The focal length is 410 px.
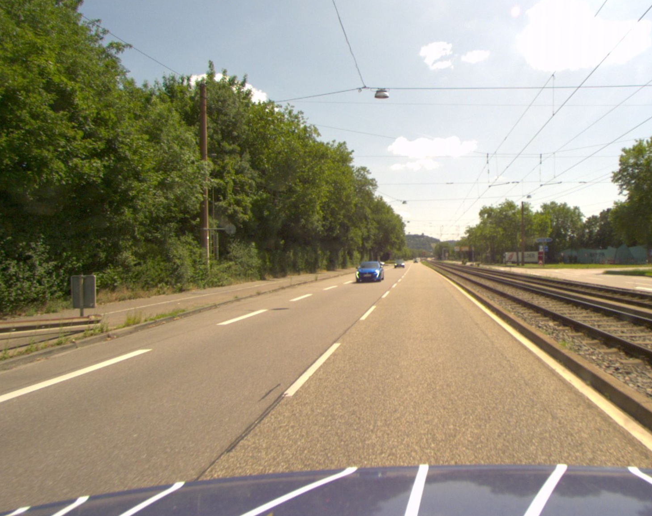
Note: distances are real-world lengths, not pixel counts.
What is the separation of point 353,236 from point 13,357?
58.6 meters

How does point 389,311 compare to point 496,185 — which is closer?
point 389,311

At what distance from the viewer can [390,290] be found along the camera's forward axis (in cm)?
2049

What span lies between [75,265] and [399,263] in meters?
60.0

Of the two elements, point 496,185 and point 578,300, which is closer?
point 578,300

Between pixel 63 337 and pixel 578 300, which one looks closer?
pixel 63 337

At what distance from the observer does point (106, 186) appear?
16.2 meters

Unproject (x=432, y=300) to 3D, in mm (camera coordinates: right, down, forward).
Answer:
(4132, 1624, 14979)

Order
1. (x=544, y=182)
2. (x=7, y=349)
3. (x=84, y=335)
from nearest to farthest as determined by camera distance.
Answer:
(x=7, y=349) < (x=84, y=335) < (x=544, y=182)

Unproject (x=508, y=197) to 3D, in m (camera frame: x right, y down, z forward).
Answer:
(35.42, -11.79, 73.21)

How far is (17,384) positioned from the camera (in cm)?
753

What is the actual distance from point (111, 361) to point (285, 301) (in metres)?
9.90

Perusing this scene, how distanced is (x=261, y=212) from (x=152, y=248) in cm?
1251

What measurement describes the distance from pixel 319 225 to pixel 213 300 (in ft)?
84.9

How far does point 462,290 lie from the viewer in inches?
717

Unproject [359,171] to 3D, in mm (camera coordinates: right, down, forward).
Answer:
(5410, -12485, 59464)

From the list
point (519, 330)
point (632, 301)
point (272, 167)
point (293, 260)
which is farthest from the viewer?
point (293, 260)

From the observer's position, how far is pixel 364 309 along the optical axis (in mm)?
13713

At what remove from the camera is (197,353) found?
8.69 meters

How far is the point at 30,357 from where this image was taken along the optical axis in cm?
876

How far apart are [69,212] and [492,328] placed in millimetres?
13991

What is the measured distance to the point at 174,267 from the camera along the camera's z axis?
21.4 m

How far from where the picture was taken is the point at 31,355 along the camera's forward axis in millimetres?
8869
